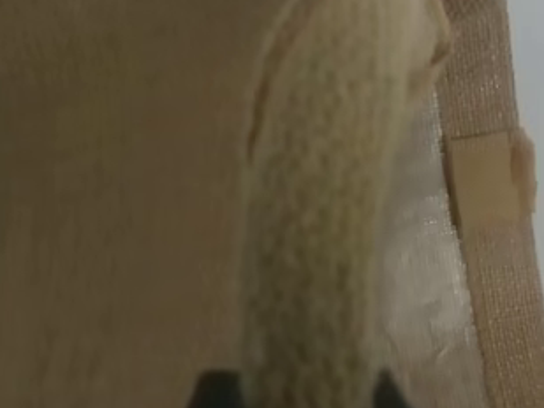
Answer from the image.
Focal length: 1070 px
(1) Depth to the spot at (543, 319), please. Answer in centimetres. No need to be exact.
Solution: Somewhere near 46 cm.
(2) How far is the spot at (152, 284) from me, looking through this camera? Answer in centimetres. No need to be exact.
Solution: 43 cm.
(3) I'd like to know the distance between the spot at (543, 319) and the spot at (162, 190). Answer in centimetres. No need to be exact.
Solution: roughly 17 cm
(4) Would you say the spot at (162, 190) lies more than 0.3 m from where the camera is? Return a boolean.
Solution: True
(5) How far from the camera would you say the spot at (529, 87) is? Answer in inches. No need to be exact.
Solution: About 20 in from the camera.
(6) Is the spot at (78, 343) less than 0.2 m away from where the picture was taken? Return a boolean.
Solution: False
